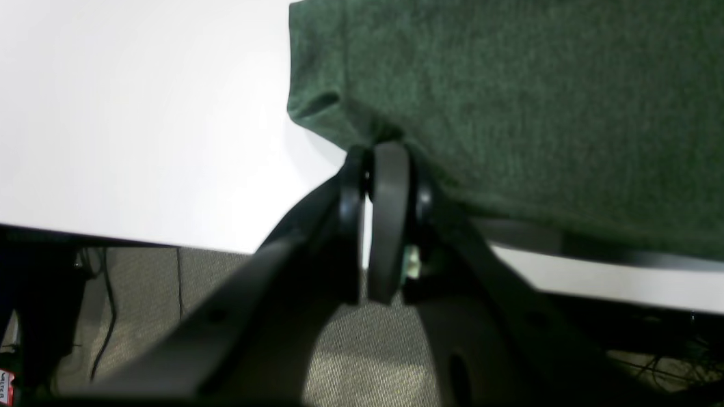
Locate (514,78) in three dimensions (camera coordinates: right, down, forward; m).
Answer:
(0.061, -0.050, 0.144)

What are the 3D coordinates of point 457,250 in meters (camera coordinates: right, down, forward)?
(0.020, 0.010, 0.075)

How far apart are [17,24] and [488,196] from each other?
0.222 metres

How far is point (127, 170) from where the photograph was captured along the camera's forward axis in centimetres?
15.7

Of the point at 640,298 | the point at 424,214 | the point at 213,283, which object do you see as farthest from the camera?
the point at 213,283

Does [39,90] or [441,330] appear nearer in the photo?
[441,330]

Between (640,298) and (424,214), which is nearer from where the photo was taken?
(424,214)

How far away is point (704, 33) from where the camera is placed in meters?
0.136

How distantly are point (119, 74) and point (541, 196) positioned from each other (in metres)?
0.179

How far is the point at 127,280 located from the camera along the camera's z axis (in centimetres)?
83.6

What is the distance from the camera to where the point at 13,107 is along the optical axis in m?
0.169

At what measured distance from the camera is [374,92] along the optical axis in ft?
0.477

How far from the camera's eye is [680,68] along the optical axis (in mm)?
136

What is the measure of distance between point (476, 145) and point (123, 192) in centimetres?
14.1

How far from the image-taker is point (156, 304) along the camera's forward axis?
0.820 metres

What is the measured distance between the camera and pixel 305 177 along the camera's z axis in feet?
0.481

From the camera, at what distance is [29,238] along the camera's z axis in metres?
0.224

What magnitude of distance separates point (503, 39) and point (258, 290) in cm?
13.8

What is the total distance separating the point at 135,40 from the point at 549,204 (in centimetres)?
18.3

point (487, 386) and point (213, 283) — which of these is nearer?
point (487, 386)

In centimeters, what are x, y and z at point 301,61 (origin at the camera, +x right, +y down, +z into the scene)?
(-2.4, -5.8, 15.1)

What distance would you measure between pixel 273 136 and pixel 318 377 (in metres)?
0.720

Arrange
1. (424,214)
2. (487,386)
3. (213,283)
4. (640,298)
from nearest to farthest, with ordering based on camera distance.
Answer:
(487,386) < (424,214) < (640,298) < (213,283)
